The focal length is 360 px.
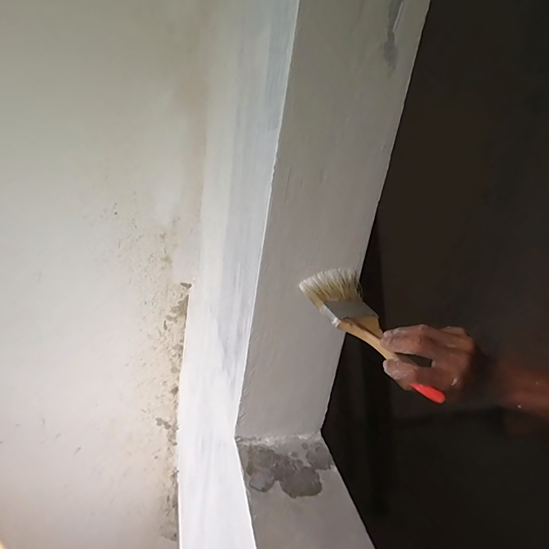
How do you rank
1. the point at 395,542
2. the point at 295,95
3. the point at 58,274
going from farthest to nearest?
the point at 395,542
the point at 58,274
the point at 295,95

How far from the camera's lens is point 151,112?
1.150 meters

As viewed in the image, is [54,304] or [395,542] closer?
[54,304]

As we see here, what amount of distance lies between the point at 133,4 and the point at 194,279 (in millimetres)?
869

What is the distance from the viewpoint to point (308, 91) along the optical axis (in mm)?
394

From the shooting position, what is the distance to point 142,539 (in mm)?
2017

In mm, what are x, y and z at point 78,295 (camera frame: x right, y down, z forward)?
(-725, 79, 1336)

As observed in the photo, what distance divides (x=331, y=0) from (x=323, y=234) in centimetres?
24.6

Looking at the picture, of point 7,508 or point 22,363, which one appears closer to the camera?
point 22,363

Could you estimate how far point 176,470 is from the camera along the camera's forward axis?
1722mm

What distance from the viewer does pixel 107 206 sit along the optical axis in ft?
4.001

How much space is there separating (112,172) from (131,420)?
3.401 ft

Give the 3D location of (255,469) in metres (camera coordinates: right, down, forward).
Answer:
(-0.027, 0.276, 0.512)

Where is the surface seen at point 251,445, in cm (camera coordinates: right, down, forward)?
(-3.4, 26.1, 55.0)

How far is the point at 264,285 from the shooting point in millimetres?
472

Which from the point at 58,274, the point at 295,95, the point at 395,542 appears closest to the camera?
the point at 295,95

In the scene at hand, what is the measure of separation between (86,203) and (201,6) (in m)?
0.685

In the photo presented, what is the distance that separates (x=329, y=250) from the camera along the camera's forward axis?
47.4 centimetres

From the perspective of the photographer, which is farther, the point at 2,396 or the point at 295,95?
the point at 2,396

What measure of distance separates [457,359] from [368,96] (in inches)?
11.90

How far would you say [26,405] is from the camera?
142.8 centimetres

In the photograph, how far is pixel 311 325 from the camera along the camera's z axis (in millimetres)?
518

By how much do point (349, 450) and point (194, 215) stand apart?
3.953 ft
